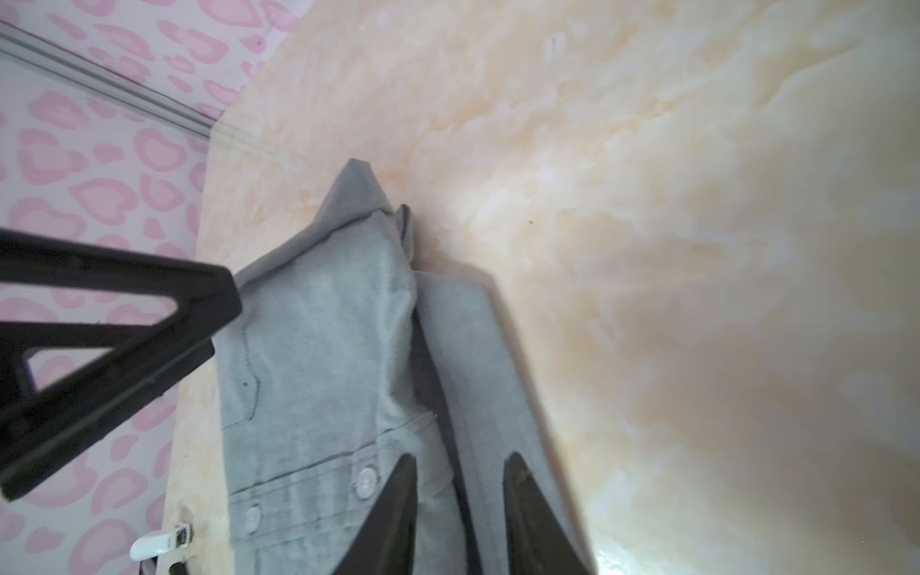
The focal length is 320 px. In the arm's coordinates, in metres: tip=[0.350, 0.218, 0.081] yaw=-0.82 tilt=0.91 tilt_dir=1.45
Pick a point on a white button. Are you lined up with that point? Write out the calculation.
White button: pixel (365, 486)
Going straight down, the gripper lands at: (551, 428)
Error right in the picture ≈ -0.073 m
Error up in the picture ≈ -0.024 m
Picture right, in the arm's axes = (cos(yaw), sin(yaw)) = (cos(-0.82), sin(-0.82)) = (0.682, -0.731)
Picture up, in the arm's axes = (-sin(yaw), cos(yaw)) = (0.731, 0.682)
Move = error right · picture right + error up · picture up = -0.073 · (0.682, -0.731) + (-0.024) · (0.731, 0.682) = (-0.067, 0.037) m
Goal = tip + move = (0.350, 0.218) + (-0.067, 0.037) = (0.283, 0.255) m
Distance to move = √((-0.067)² + 0.037²) = 0.077 m
Lined up (within 0.02 m)? 0.077 ≥ 0.02, so no
